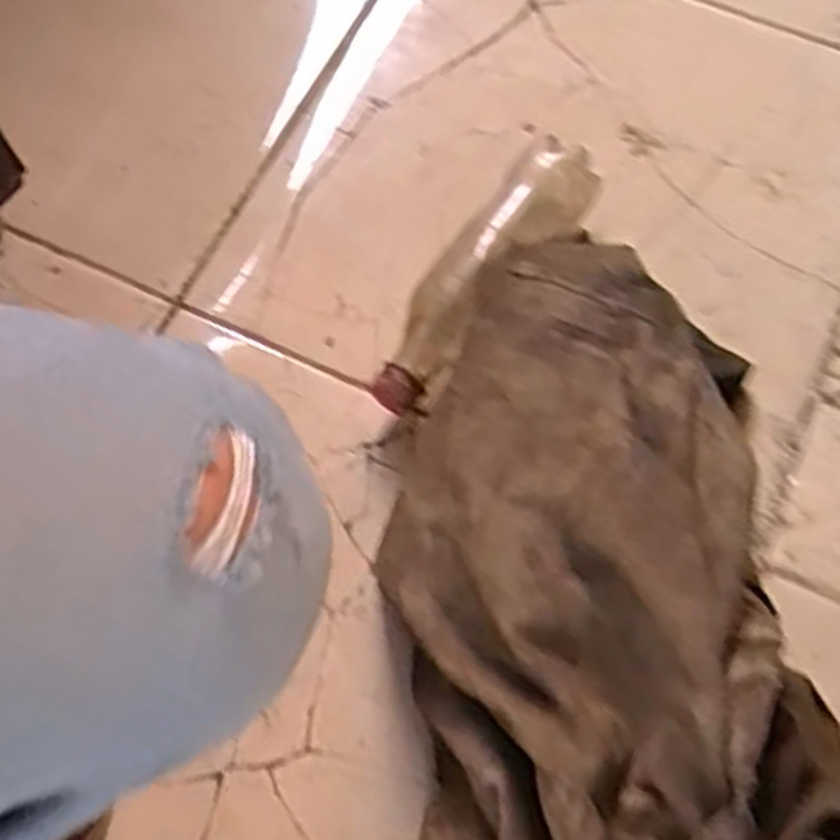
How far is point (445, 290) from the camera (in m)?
0.576
